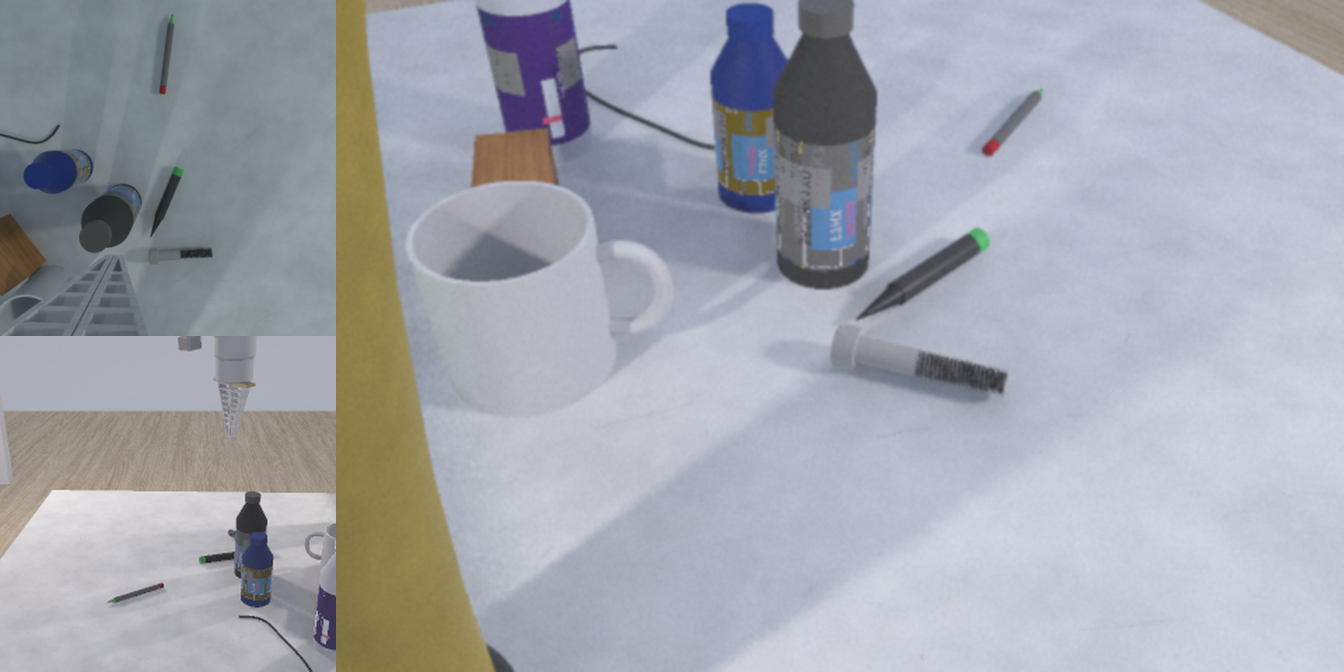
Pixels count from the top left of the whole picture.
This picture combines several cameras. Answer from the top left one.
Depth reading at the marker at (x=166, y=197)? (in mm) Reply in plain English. The marker at (x=166, y=197) lies at roughly 423 millimetres from the camera.
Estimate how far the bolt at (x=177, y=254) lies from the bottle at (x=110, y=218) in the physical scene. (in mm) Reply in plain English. The distance from the bottle at (x=110, y=218) to the bolt at (x=177, y=254) is 173 millimetres.
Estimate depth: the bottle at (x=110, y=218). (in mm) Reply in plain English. The bottle at (x=110, y=218) has a depth from the camera of 294 millimetres.
